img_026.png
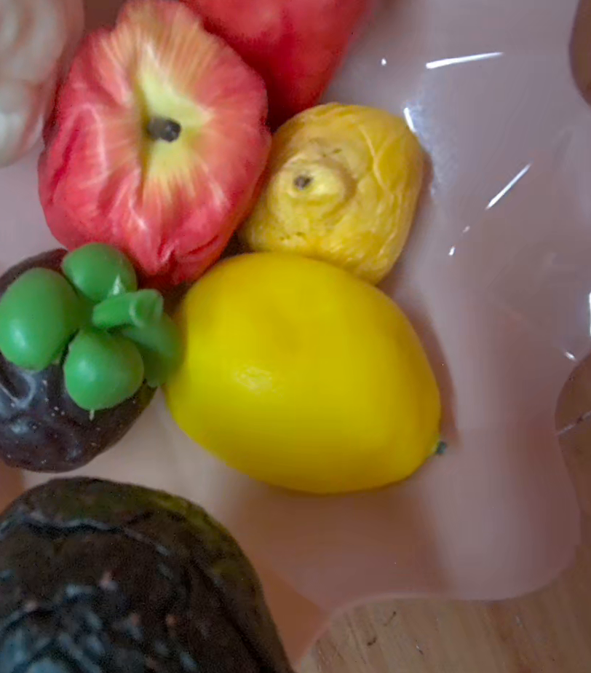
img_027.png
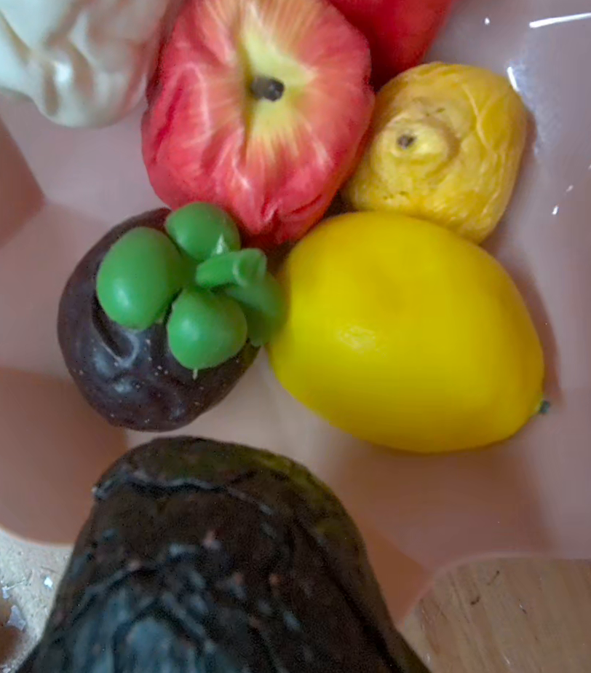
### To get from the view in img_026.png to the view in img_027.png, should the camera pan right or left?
left

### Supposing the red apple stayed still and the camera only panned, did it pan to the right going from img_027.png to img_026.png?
yes

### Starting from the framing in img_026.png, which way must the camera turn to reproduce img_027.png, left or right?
left

